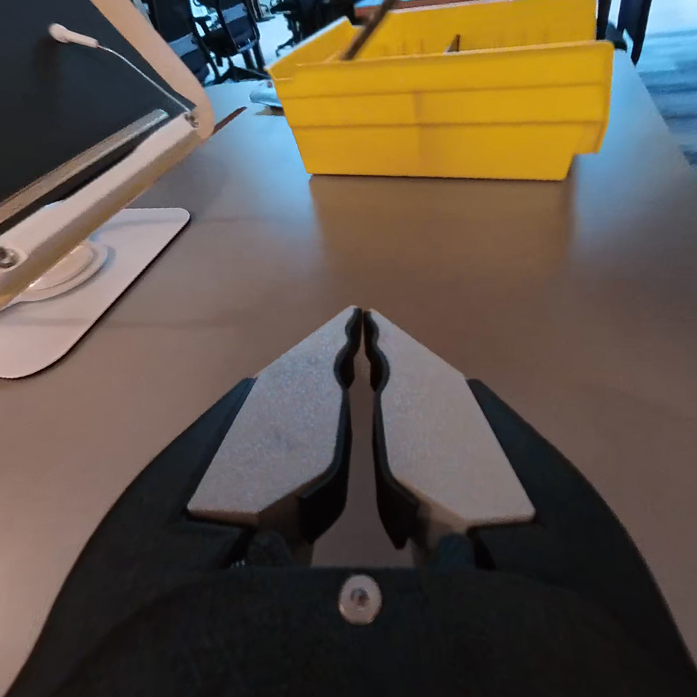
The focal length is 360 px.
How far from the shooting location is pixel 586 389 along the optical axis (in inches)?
7.55

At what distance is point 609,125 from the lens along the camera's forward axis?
0.38 m

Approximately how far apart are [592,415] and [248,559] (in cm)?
18.7

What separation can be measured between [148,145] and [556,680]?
34.3 cm

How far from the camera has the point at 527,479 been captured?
6.9 centimetres

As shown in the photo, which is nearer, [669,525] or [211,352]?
[669,525]

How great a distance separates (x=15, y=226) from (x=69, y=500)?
149 mm

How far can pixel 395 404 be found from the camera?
88mm

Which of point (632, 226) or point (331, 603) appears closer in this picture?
point (331, 603)

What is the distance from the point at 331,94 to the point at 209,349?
0.835 feet

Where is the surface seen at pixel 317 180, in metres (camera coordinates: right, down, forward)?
(-0.035, -0.189, 0.408)

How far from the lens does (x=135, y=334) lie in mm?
283

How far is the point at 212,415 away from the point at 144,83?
1.134ft

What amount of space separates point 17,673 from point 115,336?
19.6 cm

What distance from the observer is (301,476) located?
0.07 m

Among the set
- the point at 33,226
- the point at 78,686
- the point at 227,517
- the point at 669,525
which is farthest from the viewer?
the point at 33,226

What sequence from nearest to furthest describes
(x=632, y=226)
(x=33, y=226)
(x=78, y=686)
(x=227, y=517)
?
(x=78, y=686), (x=227, y=517), (x=33, y=226), (x=632, y=226)

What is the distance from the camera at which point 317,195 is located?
383 millimetres

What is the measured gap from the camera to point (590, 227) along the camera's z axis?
27.8cm

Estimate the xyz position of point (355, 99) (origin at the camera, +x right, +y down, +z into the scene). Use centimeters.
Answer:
(0.6, -22.5, 32.7)

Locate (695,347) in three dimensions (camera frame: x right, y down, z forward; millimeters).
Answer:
(196, -1, 197)

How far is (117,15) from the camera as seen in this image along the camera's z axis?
0.30 meters

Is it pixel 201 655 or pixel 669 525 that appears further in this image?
pixel 669 525
